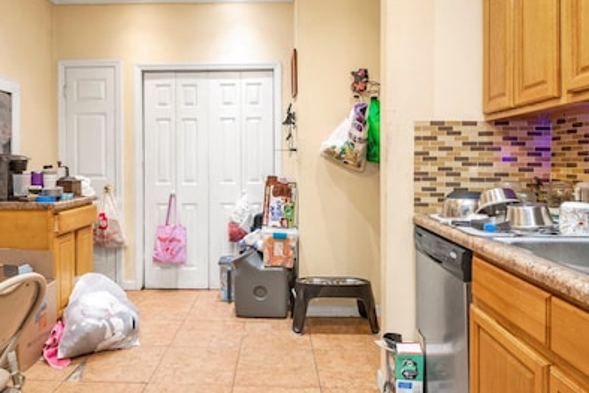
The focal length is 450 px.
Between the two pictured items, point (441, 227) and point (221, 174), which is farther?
point (221, 174)

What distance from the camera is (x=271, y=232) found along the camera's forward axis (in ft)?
11.1

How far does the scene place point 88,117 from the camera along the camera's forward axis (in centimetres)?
394

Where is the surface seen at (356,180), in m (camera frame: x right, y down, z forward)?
(0.44, -0.13, 3.41)

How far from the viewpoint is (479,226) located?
6.42ft

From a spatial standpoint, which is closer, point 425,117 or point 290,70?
point 425,117

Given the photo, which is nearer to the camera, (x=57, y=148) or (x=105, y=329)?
(x=105, y=329)

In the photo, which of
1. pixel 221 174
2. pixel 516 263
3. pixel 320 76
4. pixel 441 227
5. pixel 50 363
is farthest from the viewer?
pixel 221 174

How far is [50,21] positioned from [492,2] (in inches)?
142

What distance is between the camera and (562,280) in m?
1.17

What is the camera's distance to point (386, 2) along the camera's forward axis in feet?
7.33

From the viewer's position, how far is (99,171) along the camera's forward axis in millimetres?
3974

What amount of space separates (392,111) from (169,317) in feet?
7.42

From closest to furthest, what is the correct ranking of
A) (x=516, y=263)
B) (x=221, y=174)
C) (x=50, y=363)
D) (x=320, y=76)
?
(x=516, y=263), (x=50, y=363), (x=320, y=76), (x=221, y=174)

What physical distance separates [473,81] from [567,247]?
935mm

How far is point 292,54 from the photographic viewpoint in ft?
12.5

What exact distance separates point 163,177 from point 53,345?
5.81 feet

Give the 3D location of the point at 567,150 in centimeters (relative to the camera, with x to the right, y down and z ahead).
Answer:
(124, -22, 221)

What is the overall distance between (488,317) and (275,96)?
2851mm

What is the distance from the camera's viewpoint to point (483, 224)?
1.96 m

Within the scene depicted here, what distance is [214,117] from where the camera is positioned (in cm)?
406

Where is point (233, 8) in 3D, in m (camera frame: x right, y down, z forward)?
(-0.55, -1.70, 3.92)

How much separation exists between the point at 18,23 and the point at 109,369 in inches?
106
